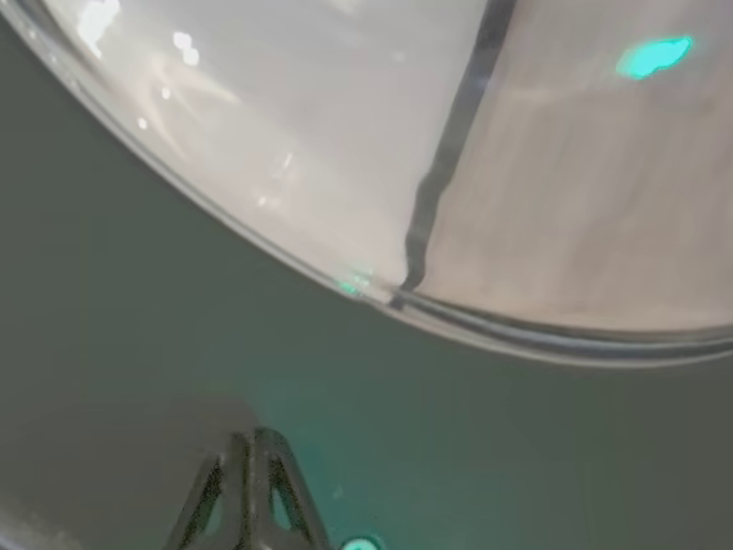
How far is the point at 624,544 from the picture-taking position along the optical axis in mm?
129

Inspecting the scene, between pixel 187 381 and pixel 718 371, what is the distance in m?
0.12

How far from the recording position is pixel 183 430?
9.3cm

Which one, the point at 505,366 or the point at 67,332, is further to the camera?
the point at 505,366

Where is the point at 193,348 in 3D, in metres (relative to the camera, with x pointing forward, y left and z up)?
(0.097, 0.027, -0.012)

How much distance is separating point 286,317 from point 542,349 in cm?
5.3

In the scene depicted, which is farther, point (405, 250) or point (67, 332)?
point (405, 250)

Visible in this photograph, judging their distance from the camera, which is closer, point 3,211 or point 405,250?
point 3,211

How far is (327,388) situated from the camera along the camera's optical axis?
0.347 feet

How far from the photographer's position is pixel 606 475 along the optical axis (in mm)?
128

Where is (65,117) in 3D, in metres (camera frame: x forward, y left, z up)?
(0.097, 0.048, 0.025)

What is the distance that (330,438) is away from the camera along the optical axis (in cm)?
10.4

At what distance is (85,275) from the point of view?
9.2 cm

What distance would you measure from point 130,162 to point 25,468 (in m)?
0.05

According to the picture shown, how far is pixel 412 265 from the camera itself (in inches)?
4.74

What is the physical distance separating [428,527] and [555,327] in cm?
4.8

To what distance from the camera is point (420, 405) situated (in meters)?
0.11

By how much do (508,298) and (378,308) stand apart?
29 millimetres

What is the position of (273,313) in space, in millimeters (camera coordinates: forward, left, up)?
(106, 15, -7)

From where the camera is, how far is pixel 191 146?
4.19 inches
